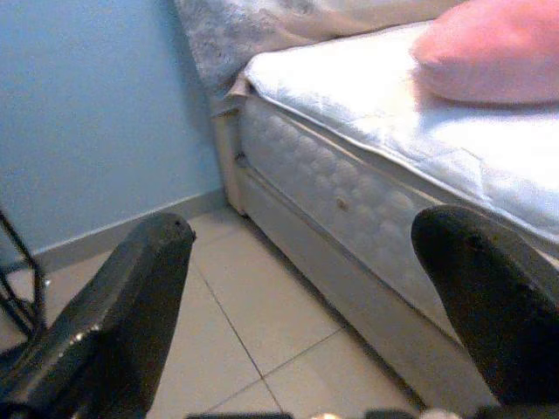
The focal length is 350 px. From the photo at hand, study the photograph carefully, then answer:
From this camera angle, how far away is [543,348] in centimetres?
6.1

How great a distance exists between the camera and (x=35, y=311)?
2.999 ft

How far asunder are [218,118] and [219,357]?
0.648 metres

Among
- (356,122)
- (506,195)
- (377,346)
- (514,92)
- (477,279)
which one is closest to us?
(477,279)

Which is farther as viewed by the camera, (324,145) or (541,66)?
(324,145)

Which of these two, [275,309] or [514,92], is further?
[275,309]

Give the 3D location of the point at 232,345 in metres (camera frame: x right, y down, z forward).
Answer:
(-0.113, 0.337, 0.869)

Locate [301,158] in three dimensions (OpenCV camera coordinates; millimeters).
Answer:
(48, -104, 764)

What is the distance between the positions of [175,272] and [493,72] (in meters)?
0.546

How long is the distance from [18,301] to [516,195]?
1028mm

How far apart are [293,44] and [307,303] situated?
2.296ft

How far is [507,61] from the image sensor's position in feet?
1.556

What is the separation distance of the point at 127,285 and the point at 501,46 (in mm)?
567

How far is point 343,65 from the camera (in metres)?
0.799

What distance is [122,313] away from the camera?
62 mm

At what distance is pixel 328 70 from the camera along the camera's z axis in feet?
2.554

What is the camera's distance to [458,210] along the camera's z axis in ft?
0.300

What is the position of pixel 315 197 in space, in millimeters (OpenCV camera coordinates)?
(78, -20, 766)

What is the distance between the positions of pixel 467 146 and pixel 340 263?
38.1cm

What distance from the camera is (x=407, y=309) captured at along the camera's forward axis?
60.5 centimetres

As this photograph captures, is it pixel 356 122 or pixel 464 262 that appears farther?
pixel 356 122

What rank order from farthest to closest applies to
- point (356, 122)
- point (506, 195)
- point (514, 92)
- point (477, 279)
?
point (356, 122) → point (514, 92) → point (506, 195) → point (477, 279)

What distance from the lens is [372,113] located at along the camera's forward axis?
0.597m
